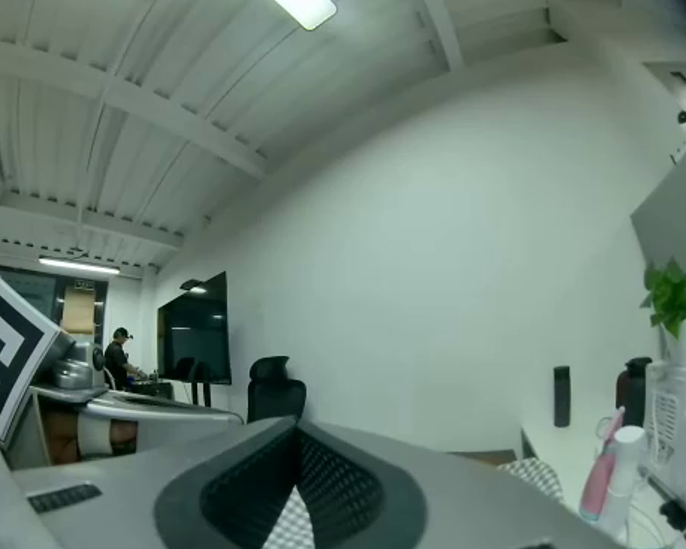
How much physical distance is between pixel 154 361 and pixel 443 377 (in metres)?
3.907

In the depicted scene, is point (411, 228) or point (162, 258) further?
point (162, 258)

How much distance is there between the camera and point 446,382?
0.906 metres

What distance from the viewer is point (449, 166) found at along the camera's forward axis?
3.696 ft

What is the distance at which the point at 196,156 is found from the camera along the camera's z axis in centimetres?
163.5

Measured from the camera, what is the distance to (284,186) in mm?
1744

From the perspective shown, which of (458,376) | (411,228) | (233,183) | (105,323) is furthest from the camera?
(105,323)

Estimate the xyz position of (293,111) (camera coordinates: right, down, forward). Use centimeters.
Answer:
(-32.1, -126.9, 155.4)

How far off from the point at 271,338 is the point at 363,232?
92.9cm

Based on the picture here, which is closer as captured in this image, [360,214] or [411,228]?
[411,228]

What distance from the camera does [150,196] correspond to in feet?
6.064

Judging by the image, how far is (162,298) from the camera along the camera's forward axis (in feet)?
9.183

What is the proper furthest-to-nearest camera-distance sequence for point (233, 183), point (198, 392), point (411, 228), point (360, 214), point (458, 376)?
point (233, 183) > point (198, 392) > point (360, 214) > point (411, 228) > point (458, 376)

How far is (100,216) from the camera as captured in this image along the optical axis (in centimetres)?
172.6

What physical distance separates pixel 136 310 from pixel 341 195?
4.029 meters

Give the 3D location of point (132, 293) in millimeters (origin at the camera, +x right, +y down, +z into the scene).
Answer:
(-3690, 221, 2896)

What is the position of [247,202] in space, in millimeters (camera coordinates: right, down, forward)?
(-872, -702, 1975)

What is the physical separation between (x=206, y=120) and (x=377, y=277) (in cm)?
170.9

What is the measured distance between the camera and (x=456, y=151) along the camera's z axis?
44.15 inches

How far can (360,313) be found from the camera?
118.3 centimetres

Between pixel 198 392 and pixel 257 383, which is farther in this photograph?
pixel 198 392

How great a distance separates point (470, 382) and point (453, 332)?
0.222 meters

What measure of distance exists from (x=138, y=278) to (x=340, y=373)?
418.0 cm
